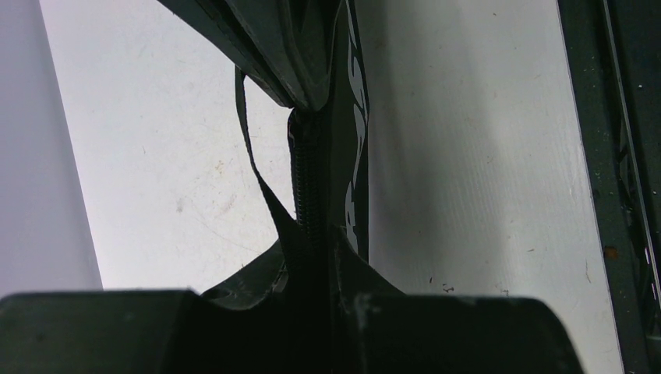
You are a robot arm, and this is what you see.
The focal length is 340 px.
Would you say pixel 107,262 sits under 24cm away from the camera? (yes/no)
no
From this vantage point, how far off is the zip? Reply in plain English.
Along the camera's viewing axis, the zip is 11.6cm out.
